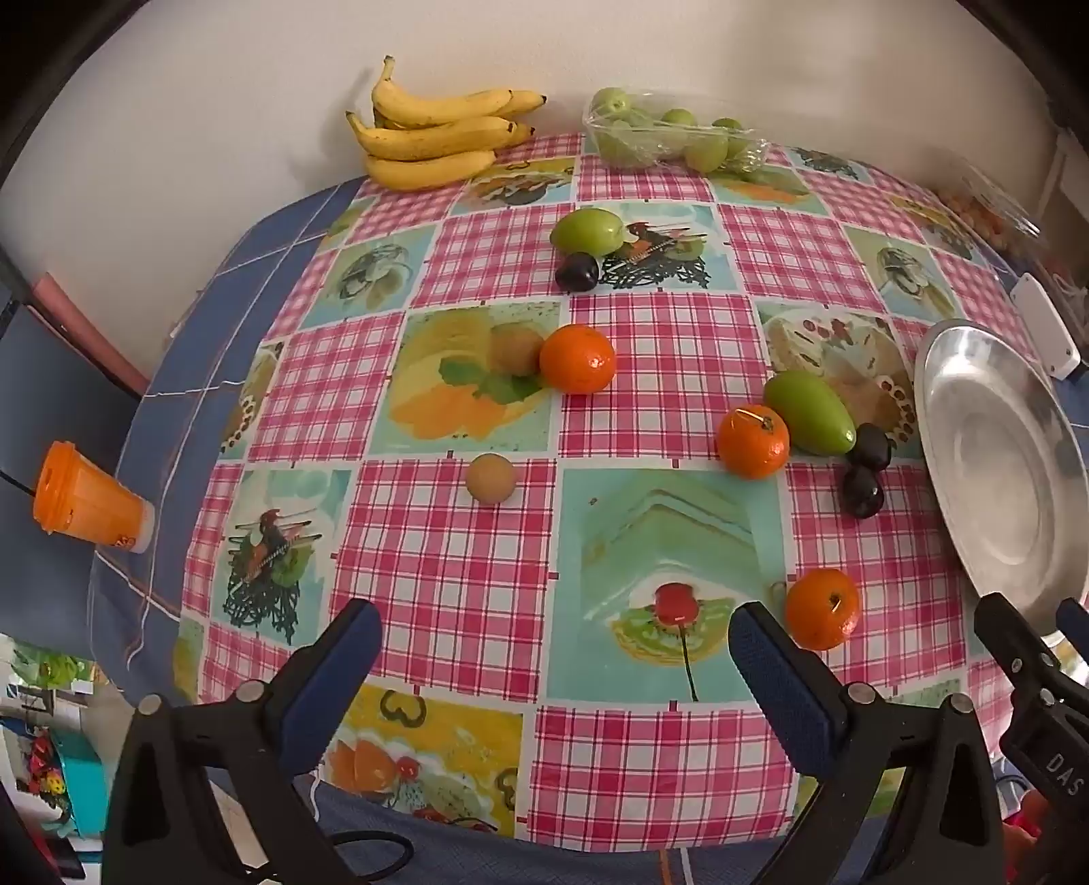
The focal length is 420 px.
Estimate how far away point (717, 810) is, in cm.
13.6
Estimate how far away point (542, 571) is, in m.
0.20
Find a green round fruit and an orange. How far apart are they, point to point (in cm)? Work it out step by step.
Green round fruit: at (595, 231), depth ≈ 25.3 cm
Orange: at (576, 355), depth ≈ 20.9 cm
Offset in the image plane ≈ 10.9 cm
Depth offset = 25.3 - 20.9 = 4.4 cm
Distance = sqrt(offset in the image plane^2 + depth offset^2) = sqrt(10.9^2 + 4.4^2) = 11.8 cm
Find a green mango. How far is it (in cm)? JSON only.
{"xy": [815, 413], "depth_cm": 17.8}
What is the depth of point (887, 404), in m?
0.20
